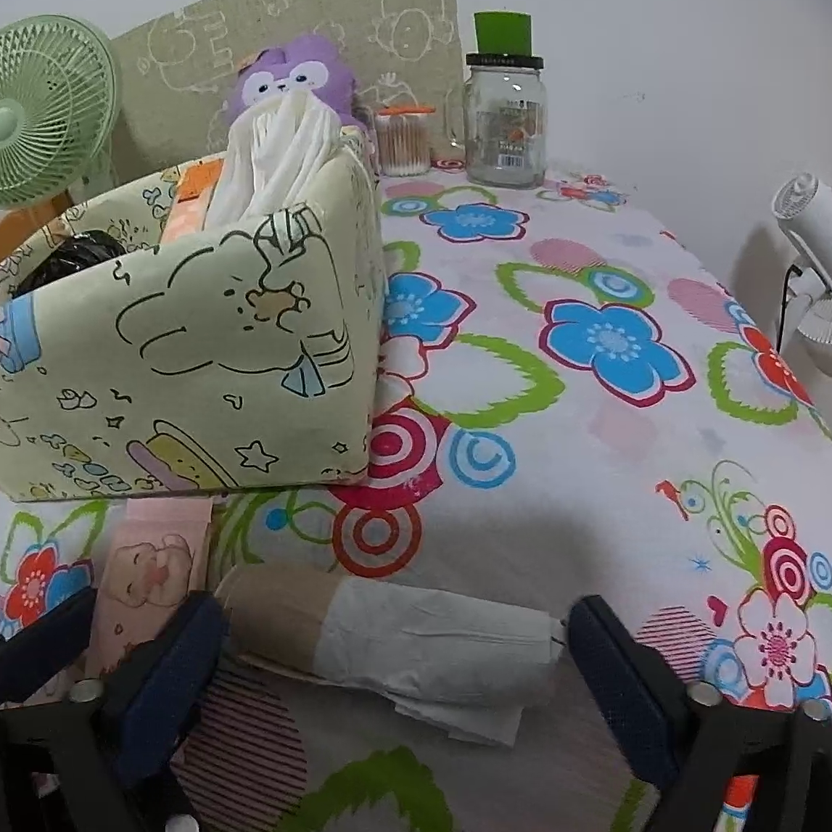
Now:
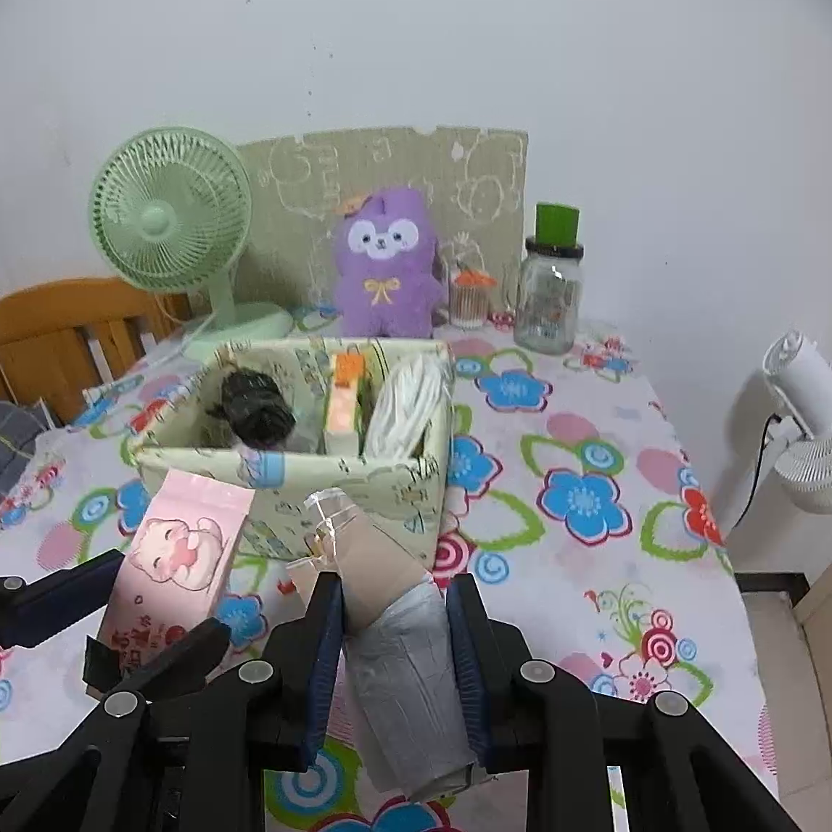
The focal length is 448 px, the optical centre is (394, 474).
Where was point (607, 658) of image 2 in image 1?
[718, 606]
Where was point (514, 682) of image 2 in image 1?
on the gripper
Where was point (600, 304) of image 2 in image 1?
[570, 142]
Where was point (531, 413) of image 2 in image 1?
[504, 241]
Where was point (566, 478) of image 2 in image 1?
[577, 311]
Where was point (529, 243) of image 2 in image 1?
[472, 57]
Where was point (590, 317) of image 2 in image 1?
[560, 159]
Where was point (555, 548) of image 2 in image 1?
[587, 413]
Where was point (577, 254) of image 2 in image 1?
[535, 63]
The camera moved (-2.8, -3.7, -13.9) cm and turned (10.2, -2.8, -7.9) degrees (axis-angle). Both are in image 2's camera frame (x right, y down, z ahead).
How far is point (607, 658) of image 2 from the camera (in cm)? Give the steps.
Same point in image 1: (718, 606)
Lens distortion: too large to triangulate
Depth by eye ≈ 23.7 cm
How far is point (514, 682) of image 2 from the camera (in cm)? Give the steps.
Same point in image 1: it moves with the camera, so can't triangulate
Depth by eye ≈ 7.4 cm
